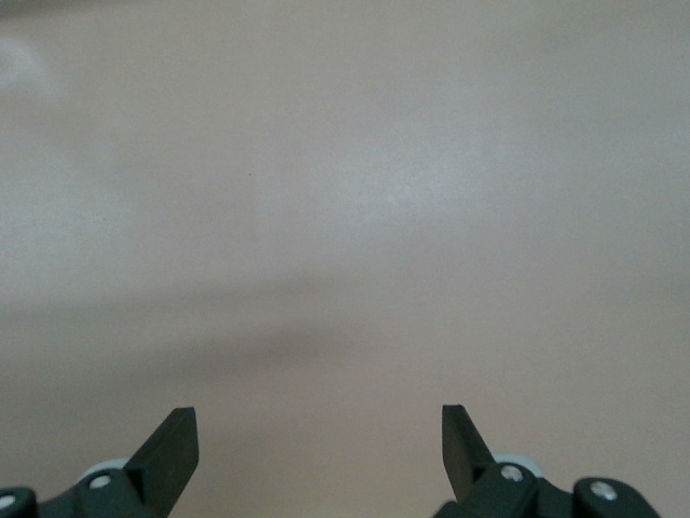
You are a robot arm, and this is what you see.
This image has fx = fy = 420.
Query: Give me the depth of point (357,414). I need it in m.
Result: 0.658 m.
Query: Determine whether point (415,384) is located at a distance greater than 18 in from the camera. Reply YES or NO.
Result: YES.
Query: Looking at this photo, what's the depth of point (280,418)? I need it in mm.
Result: Looks like 655 mm.
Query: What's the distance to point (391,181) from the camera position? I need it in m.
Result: Roughly 0.623 m.
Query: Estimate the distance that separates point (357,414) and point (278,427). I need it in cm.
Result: 12.6 cm
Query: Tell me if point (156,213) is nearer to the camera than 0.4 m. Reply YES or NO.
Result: NO.
